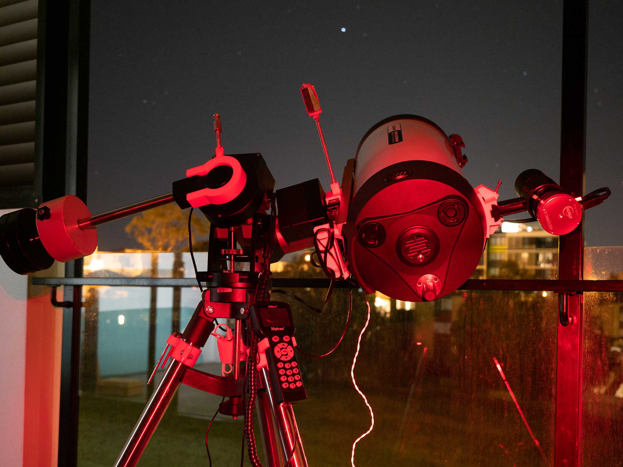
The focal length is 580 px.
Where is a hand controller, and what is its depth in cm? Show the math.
Position in the image: (279, 348)
Edge pixels: (266, 301), (292, 401)
Span in the image = √((292 - 266)² + (401 - 301)²) = 103 px
True span ≈ 16.5 cm
Depth = focal length × true span / span in the image = 580 × 16.5 / 103 = 92.9 cm
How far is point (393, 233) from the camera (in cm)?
92.2
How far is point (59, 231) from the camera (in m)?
1.17
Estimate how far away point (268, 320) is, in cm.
94.4
